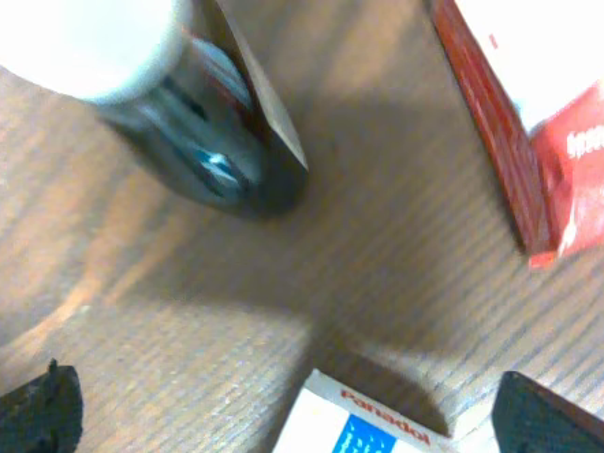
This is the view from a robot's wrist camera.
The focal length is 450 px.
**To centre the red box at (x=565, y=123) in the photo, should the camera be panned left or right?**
right

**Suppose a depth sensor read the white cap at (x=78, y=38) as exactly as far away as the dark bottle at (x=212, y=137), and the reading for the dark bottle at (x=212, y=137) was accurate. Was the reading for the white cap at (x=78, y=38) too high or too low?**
too high

